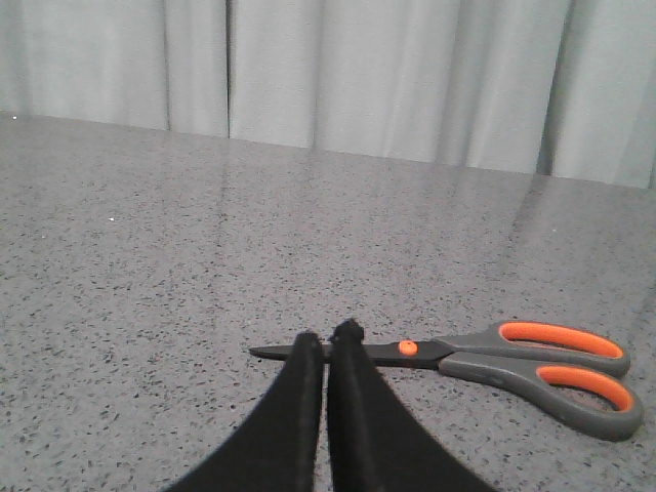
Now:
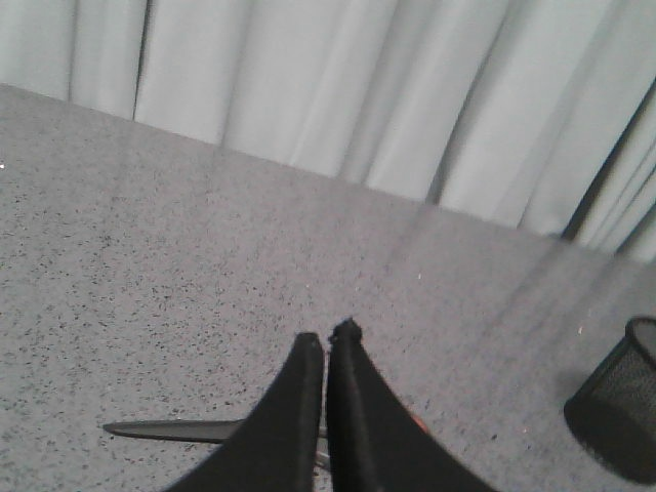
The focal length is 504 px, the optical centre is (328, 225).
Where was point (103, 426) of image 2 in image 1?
[251, 353]
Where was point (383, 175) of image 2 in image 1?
[484, 156]
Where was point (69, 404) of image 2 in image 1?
[213, 336]
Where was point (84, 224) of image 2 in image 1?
[200, 207]
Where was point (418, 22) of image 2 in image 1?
out of view
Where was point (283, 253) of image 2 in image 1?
[398, 218]
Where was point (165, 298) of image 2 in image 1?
[289, 255]
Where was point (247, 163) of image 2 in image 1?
[342, 158]
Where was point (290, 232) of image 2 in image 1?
[400, 203]
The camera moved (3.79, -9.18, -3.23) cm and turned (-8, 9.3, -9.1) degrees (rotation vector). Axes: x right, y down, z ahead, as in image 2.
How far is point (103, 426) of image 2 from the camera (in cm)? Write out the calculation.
In image 1: (251, 353)
Lens distortion: small
With the camera's turn undone = (251, 353) rotated by (8, -9.3, 9.1) degrees = (153, 264)
Disparity in y = 264 - 426 = -162 px
Pixels from centre = 264 - 225 = 39 px
Depth = (focal length × move down - pixels from centre × move ahead) / disparity = (504 × (-9.18) - 39 × (-3.23)) / (-162) = (-4626.72 - (-125.97)) / (-162) = -4500.75 / (-162) = 27.8 cm
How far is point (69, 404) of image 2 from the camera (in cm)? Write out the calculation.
In image 1: (213, 336)
Lens distortion: small
With the camera's turn undone = (213, 336) rotated by (8, -9.3, 9.1) degrees = (115, 241)
Disparity in y = 241 - 404 = -163 px
Pixels from centre = 241 - 225 = 16 px
Depth = (focal length × move down - pixels from centre × move ahead) / disparity = (504 × (-9.18) - 16 × (-3.23)) / (-163) = (-4626.72 - (-51.68)) / (-163) = -4575.04 / (-163) = 28.1 cm
